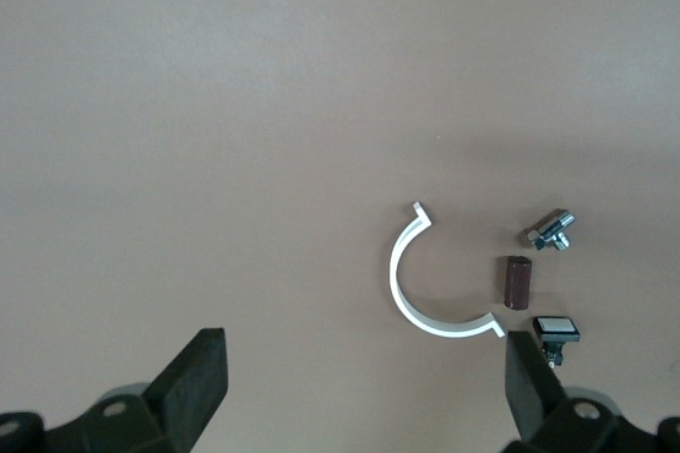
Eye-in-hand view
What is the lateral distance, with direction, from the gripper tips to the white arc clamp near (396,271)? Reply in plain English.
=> 1.0 cm to the right, roughly.
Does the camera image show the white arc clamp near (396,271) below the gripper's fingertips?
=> No.
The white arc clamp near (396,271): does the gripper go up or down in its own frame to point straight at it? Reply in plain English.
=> You'd move down.
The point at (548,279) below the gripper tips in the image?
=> No.
